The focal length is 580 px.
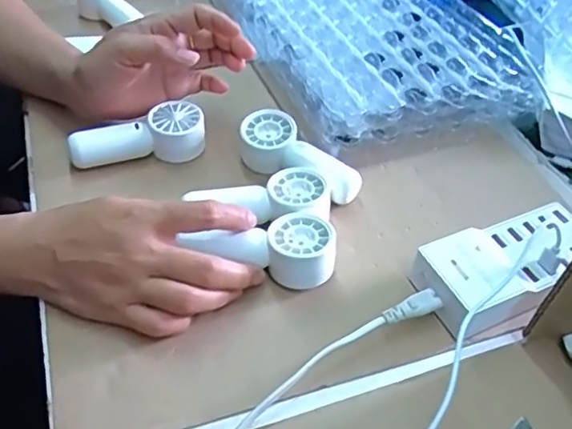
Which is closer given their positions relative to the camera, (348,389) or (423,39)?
(348,389)

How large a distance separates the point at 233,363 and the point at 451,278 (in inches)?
5.98

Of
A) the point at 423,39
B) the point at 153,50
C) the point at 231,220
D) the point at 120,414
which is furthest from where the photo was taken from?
the point at 423,39

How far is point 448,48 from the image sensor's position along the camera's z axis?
0.576m

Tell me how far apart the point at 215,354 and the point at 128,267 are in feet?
0.255

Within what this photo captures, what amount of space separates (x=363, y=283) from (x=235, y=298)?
9.1 cm

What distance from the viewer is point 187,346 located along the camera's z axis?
0.373 m

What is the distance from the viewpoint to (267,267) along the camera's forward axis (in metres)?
0.411

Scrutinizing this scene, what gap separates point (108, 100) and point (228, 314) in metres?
0.217

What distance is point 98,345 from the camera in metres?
0.371

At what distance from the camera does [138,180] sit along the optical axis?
0.491 m

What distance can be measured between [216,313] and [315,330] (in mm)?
67

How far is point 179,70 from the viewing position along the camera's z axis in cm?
50.3

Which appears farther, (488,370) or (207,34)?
(207,34)

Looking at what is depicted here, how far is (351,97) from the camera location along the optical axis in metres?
0.497

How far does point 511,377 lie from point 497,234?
0.347 feet

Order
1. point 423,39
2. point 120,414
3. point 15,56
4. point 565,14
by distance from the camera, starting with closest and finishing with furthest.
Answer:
point 120,414 < point 15,56 < point 423,39 < point 565,14

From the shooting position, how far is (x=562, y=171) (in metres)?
0.539

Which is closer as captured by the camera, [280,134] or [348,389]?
[348,389]

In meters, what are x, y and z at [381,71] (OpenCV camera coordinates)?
(0.088, -0.132, 0.537)

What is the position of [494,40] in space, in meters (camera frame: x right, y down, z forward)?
(0.209, -0.175, 0.583)

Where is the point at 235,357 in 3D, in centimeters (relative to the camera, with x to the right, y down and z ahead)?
(-3.2, 9.0, 36.6)

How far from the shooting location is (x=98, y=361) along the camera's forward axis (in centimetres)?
36.4
